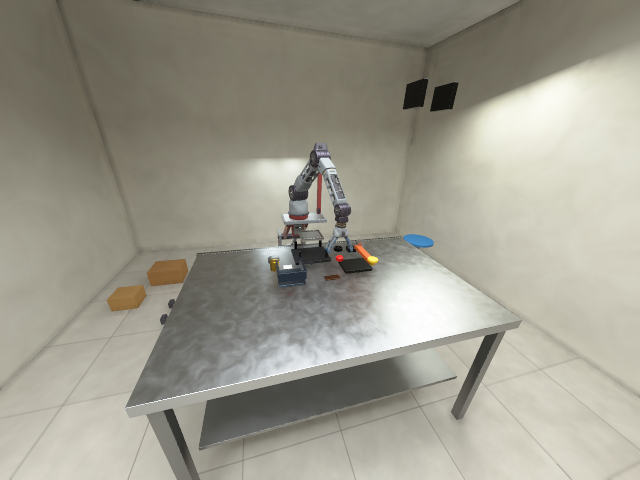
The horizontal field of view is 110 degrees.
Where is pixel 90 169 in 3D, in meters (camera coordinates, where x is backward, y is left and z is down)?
(-2.443, 2.487, -0.764)

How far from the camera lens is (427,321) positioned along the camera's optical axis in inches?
41.02

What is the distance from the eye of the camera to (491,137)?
7.944 feet

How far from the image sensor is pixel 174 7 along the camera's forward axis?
2389 mm

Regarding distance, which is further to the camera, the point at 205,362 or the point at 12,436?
the point at 12,436

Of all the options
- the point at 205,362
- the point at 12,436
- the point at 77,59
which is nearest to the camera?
the point at 205,362

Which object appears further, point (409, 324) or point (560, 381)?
point (560, 381)

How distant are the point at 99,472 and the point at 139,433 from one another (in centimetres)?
18.5

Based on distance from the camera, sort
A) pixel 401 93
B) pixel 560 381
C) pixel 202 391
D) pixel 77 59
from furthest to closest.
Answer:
pixel 401 93, pixel 77 59, pixel 560 381, pixel 202 391

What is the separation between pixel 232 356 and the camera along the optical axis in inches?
33.21

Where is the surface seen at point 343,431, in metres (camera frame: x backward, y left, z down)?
(-1.337, -0.139, 1.136)

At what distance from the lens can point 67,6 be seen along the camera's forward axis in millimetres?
2201

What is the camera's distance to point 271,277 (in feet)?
4.353

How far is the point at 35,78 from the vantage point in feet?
6.223

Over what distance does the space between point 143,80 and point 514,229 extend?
4.319 metres

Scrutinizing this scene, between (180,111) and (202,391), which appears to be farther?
(180,111)

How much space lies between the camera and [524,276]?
221.6 centimetres

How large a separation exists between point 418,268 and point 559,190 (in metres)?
1.570

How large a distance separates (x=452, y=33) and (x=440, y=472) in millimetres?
4161

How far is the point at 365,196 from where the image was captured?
3860 mm

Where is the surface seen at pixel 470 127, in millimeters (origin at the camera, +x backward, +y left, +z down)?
(-2646, -1766, -1320)

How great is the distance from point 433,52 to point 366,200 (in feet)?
7.165

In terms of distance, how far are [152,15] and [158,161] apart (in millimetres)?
1485
